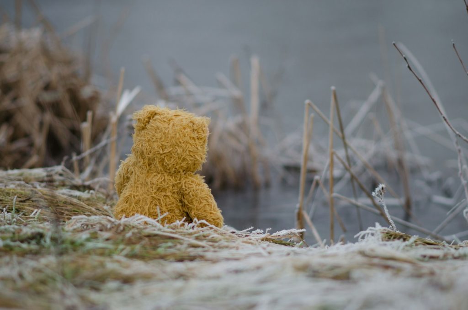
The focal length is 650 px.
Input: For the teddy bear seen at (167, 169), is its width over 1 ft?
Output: No
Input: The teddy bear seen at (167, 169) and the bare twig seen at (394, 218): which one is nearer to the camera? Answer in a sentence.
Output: Between the bare twig seen at (394, 218) and the teddy bear seen at (167, 169), the nearer to the camera turns out to be the teddy bear.
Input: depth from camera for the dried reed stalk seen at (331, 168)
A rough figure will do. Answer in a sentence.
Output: Seen from the camera, the dried reed stalk seen at (331, 168) lies at a depth of 5 ft.
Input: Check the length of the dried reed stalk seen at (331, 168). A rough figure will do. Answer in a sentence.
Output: The physical length of the dried reed stalk seen at (331, 168) comes to roughly 1 ft.
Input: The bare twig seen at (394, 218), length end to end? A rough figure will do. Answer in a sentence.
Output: Lengthwise, the bare twig seen at (394, 218) comes in at around 1 ft.
